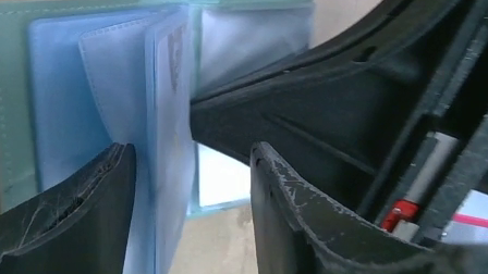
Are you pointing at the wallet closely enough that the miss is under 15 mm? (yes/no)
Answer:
No
